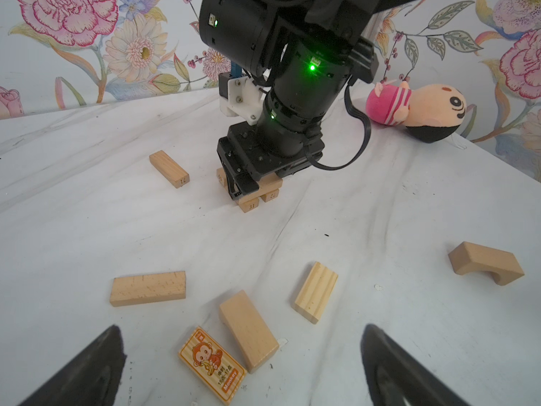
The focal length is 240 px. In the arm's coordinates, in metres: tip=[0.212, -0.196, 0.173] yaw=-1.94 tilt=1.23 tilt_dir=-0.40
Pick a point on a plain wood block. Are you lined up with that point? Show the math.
Plain wood block: pixel (240, 316)
Spot straight below the gripper: (226, 398)
Error right in the picture ≈ 0.011 m
Error up in the picture ≈ 0.057 m
Picture right, in the arm's axes = (cos(yaw), sin(yaw)) = (cos(-1.94), sin(-1.94)) = (-0.361, -0.933)
Picture up, in the arm's axes = (-sin(yaw), cos(yaw)) = (0.933, -0.361)
Move = error right × picture right + error up × picture up = 0.011 × (-0.361, -0.933) + 0.057 × (0.933, -0.361) = (0.049, -0.031) m
Goal = tip + move = (0.212, -0.196) + (0.049, -0.031) = (0.261, -0.227) m
Length of the move = √(0.049² + (-0.031)²) = 0.058 m
Lined up (within 0.02 m)? 0.058 ≥ 0.02, so no
